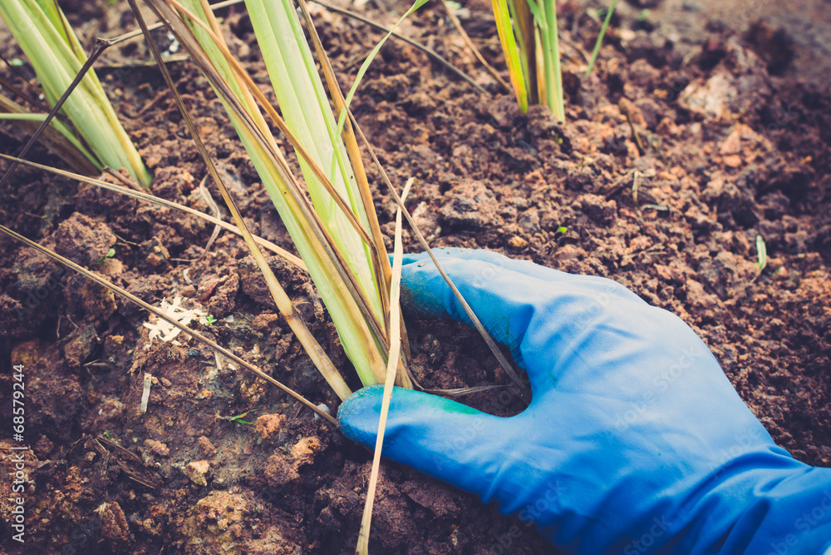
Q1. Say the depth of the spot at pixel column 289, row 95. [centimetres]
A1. Looks like 15.7 centimetres.

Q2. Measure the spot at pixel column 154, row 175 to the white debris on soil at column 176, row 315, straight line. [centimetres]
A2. 8.1 centimetres or so.

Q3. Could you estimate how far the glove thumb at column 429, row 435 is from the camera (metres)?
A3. The camera is 0.174 metres from the glove thumb at column 429, row 435.

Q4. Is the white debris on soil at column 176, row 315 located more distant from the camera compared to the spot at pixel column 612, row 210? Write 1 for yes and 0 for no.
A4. 0

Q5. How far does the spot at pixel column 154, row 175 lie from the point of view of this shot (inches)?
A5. The depth is 9.2 inches.

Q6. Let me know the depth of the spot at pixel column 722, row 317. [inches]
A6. 8.7 inches or so.

